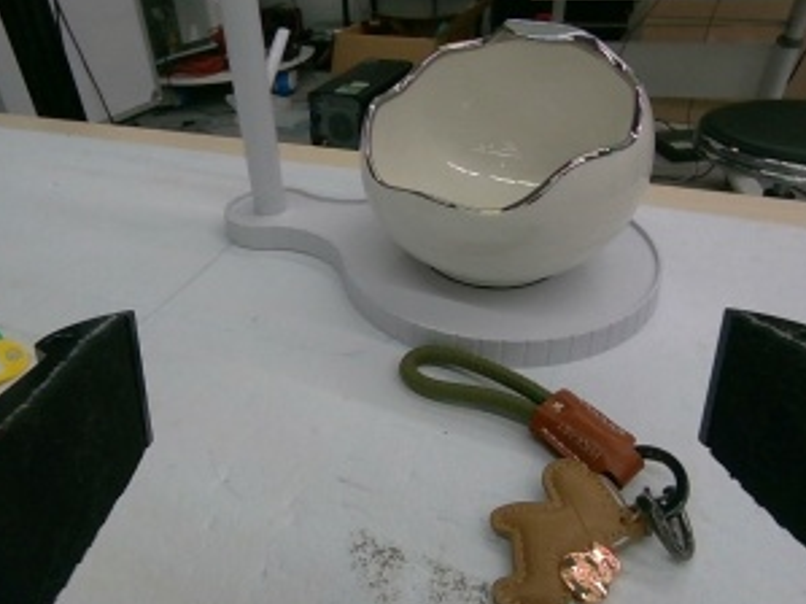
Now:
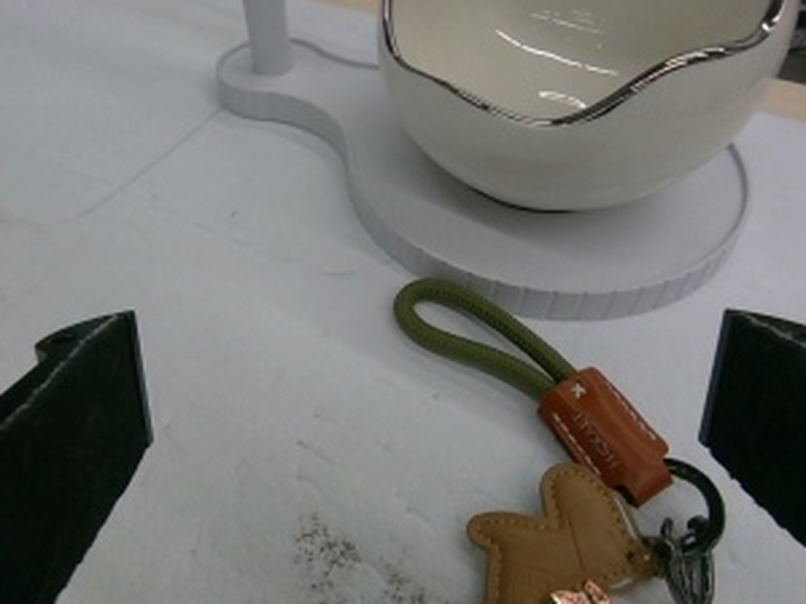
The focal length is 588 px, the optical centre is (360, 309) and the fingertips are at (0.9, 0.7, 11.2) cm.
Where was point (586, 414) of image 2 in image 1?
[567, 423]
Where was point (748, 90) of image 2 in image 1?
[633, 177]
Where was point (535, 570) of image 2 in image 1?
[550, 541]
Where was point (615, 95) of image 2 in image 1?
[541, 186]
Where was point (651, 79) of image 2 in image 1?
[563, 173]
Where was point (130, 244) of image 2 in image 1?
[171, 349]
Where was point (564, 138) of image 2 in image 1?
[513, 222]
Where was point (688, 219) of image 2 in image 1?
[618, 281]
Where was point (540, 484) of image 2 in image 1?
[541, 479]
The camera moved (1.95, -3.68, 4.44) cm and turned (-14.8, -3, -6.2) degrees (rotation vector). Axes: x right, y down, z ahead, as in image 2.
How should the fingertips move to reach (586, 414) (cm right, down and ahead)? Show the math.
In image 1: (567, 423)
Lens distortion: small
With the camera's turn undone = (567, 423) rotated by (14.8, 3, 6.2) degrees = (592, 294)
Parallax in y = 294 - 414 = -120 px
Pixels from centre = 294 - 309 = -15 px
Depth = (focal length * move down - pixels from centre * move ahead) / parallax = (588 * (-3.68) - (-15) * 4.44) / (-120) = (-2163.84 - (-66.6)) / (-120) = -2097.24 / (-120) = 17.5 cm
Right of the camera = (x - centre x) * depth / focal length = (586 - 360) * 17.5 / 588 = 6.7 cm
Down from the camera = (y - centre y) * depth / focal length = (414 - 309) * 17.5 / 588 = 3.1 cm
From the fingertips = (right, down, depth) - fingertips = (6.7, 3.1, 17.5) - (0.9, 0.7, 11.2) = (5.8, 2.4, 6.3) cm
Between the fingers? no
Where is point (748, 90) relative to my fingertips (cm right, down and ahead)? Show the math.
In image 1: (633, 177)
Lens distortion: small
With the camera's turn undone = (633, 177) rotated by (14.8, 3, 6.2) degrees = (723, 35)
Parallax in y = 35 - 90 = -55 px
Pixels from centre = 35 - 309 = -274 px
Depth = (focal length * move down - pixels from centre * move ahead) / parallax = (588 * (-3.68) - (-274) * 4.44) / (-55) = (-2163.84 - (-1216.56)) / (-55) = -947.28 / (-55) = 17.2 cm
Right of the camera = (x - centre x) * depth / focal length = (748 - 360) * 17.2 / 588 = 11.3 cm
Down from the camera = (y - centre y) * depth / focal length = (90 - 309) * 17.2 / 588 = -6.4 cm
From the fingertips = (right, down, depth) - fingertips = (11.3, -6.4, 17.2) - (0.9, 0.7, 11.2) = (10.4, -7.1, 6.0) cm
Between the fingers? no
